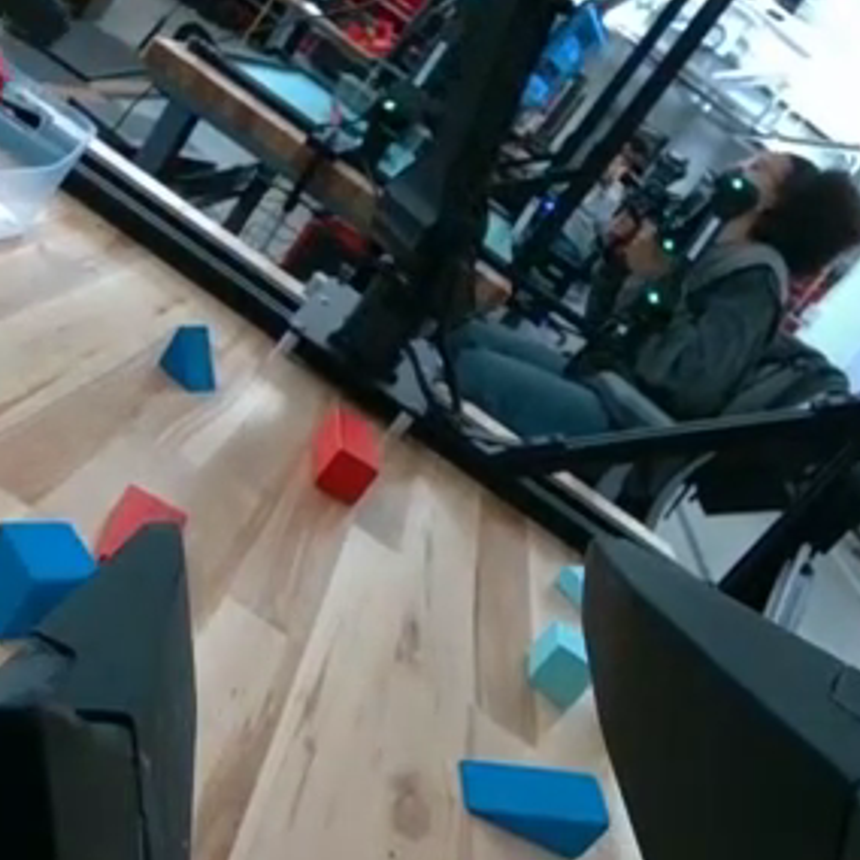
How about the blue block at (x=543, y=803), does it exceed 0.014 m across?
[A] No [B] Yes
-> [B] Yes
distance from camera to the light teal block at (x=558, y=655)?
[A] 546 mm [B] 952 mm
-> [A] 546 mm
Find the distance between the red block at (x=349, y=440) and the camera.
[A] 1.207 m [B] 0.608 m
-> [B] 0.608 m
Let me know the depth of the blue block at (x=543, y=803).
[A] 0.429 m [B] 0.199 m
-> [A] 0.429 m
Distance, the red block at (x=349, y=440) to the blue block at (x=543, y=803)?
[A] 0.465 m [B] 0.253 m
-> [B] 0.253 m
